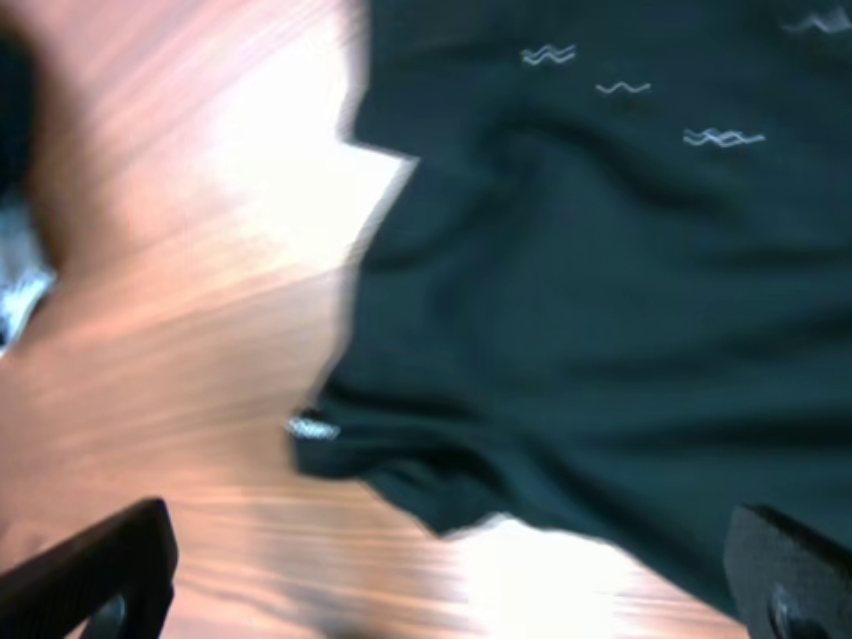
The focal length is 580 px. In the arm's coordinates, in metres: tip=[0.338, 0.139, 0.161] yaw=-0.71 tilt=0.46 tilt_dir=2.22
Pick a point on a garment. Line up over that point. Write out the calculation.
Garment: at (694, 290)
Going straight down, the gripper lands at: (643, 279)
Error right in the image ≈ 0.020 m
Error up in the image ≈ -0.002 m
Image right, in the arm's axes = (cos(yaw), sin(yaw)) = (cos(-0.71), sin(-0.71)) = (0.758, -0.652)
Image up, in the arm's axes = (-sin(yaw), cos(yaw)) = (0.652, 0.758)
Move = error right · image right + error up · image up = 0.020 · (0.758, -0.652) + (-0.002) · (0.652, 0.758) = (0.014, -0.015) m
Goal = tip + move = (0.338, 0.139) + (0.014, -0.015) = (0.352, 0.124) m
Distance to move = √(0.014² + (-0.015)²) = 0.021 m
Already lined up (within 0.02 m)? 0.021 ≥ 0.02, so no
